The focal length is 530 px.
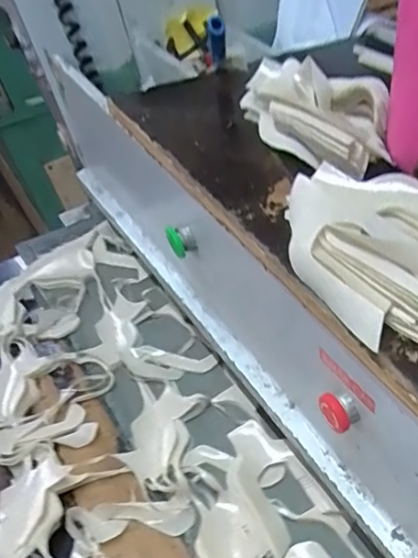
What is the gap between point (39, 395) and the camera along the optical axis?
845 mm

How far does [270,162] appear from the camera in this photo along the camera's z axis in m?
0.622

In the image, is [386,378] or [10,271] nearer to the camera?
[386,378]

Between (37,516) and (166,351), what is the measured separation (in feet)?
0.997

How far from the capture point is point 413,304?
37.7 cm

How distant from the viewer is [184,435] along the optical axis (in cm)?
72.0

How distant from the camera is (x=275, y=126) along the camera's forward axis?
0.638 m

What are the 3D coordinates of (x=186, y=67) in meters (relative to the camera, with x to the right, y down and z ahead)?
(-0.021, -0.322, 1.018)

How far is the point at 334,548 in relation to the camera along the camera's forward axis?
55.7 cm

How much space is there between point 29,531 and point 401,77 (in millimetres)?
632

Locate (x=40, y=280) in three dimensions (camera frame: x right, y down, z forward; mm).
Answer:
(-292, 23, 1082)

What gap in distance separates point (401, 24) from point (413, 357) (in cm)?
31.5

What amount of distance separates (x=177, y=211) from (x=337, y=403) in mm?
701

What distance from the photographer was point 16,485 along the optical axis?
68.9 centimetres

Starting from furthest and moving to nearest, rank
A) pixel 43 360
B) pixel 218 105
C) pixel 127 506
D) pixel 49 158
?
pixel 49 158 > pixel 43 360 > pixel 218 105 > pixel 127 506

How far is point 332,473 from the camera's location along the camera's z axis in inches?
21.03

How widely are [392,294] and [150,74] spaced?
81.8 centimetres

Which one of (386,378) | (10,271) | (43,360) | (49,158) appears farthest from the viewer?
(49,158)

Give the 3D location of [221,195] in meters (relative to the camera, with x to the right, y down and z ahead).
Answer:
(0.018, -0.075, 0.586)

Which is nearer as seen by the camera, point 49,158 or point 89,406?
point 89,406

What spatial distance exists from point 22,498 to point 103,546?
0.396ft

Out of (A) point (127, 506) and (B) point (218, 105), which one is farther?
(B) point (218, 105)

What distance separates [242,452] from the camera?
2.178 feet
